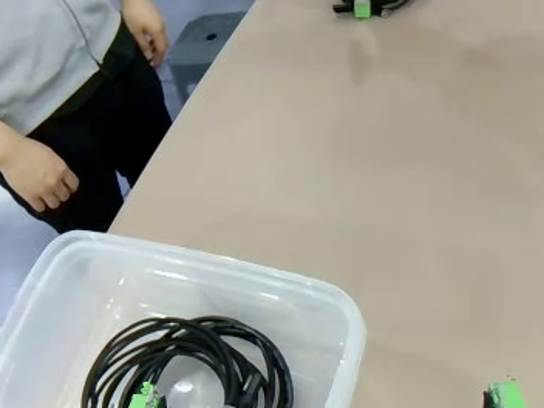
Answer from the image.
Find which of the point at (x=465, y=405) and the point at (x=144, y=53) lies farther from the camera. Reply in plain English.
The point at (x=144, y=53) is further away.

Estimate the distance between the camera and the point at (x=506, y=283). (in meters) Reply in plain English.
That's 0.498 m.

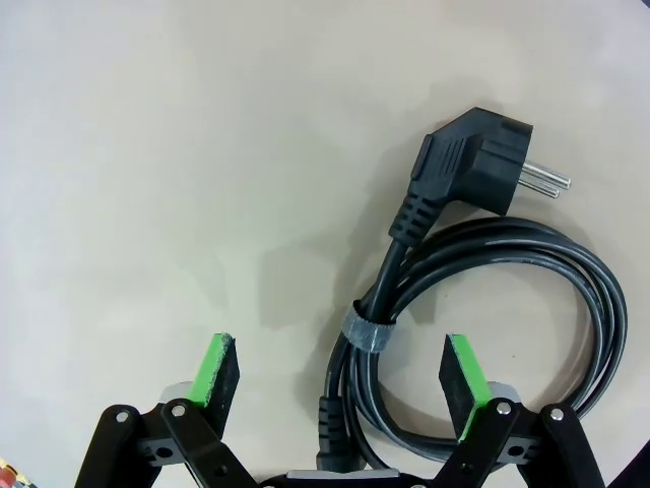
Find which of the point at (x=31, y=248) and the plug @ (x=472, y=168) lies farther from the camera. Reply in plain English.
The point at (x=31, y=248) is further away.

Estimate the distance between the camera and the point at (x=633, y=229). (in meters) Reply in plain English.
That's 0.138 m.

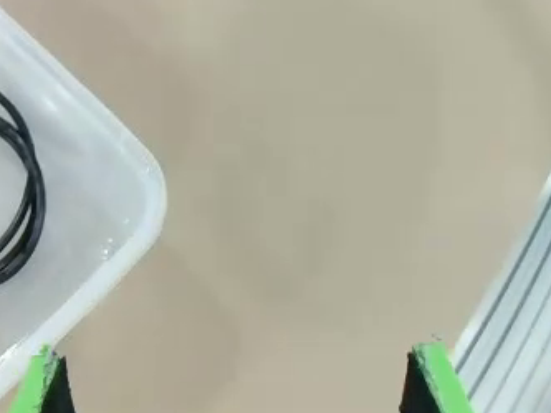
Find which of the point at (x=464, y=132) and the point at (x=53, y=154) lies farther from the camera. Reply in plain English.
The point at (x=464, y=132) is further away.

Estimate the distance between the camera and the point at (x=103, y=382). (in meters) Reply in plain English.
That's 0.382 m.

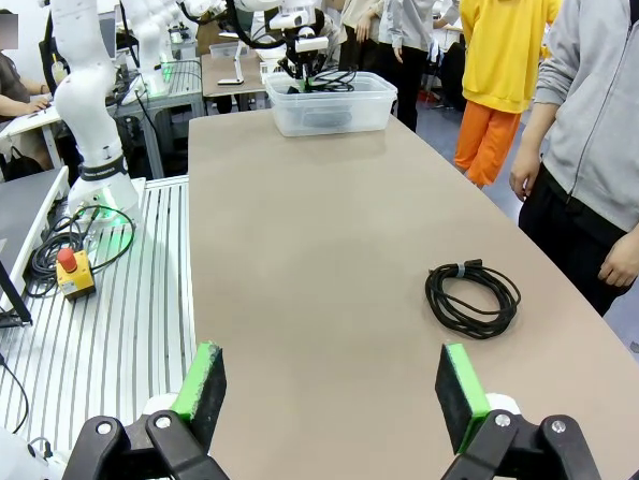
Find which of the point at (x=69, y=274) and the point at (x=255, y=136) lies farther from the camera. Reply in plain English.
The point at (x=255, y=136) is further away.

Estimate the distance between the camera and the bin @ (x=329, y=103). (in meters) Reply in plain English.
That's 0.912 m.

